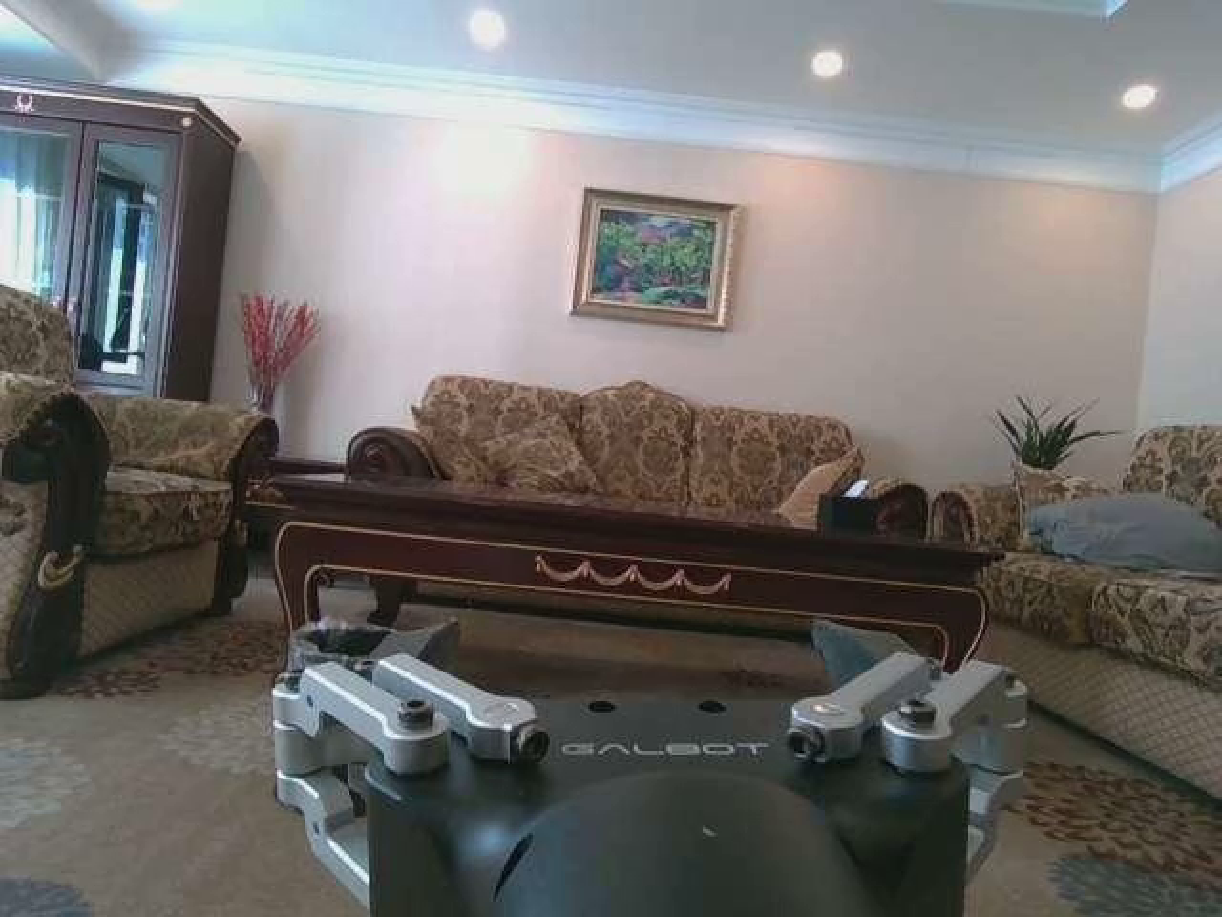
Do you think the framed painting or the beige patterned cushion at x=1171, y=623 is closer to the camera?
The beige patterned cushion.
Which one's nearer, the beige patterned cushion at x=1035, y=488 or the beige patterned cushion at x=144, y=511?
The beige patterned cushion at x=144, y=511.
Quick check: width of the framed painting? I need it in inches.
30.6 in.
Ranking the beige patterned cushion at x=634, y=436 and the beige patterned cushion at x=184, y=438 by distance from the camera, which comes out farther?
The beige patterned cushion at x=634, y=436.
